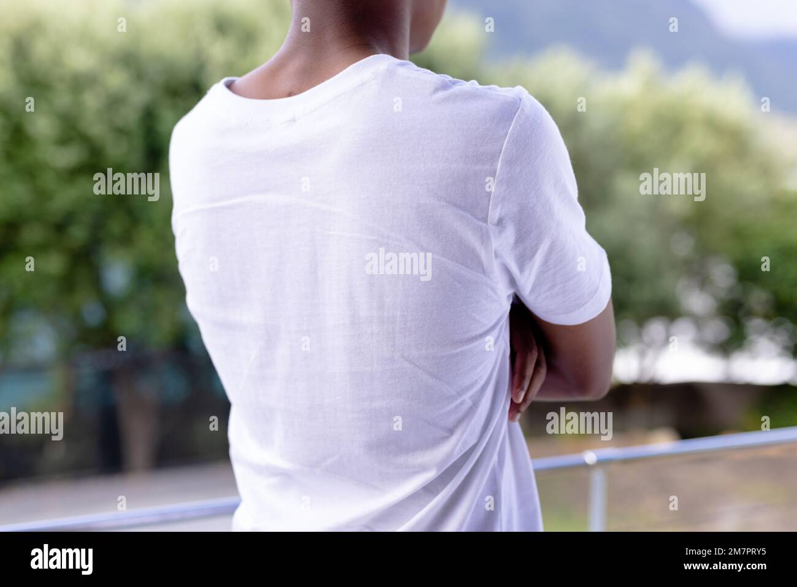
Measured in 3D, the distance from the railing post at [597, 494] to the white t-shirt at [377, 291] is 1.80 m.
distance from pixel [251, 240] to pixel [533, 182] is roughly 0.33 m
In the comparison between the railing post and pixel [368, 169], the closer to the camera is pixel [368, 169].
